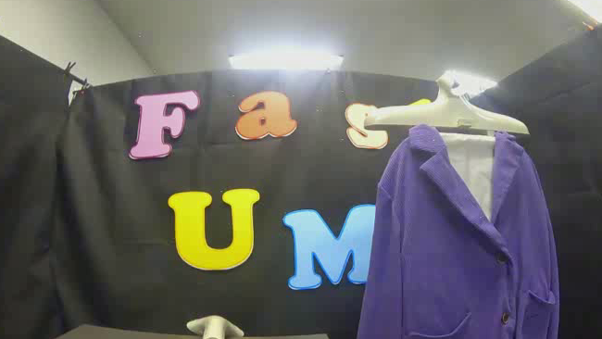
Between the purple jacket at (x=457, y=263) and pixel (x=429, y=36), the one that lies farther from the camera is pixel (x=429, y=36).
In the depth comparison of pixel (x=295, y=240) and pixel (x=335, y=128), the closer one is pixel (x=295, y=240).
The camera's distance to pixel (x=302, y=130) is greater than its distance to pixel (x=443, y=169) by 26.6 in.
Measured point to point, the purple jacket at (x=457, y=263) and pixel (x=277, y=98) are 38.1 in apart.
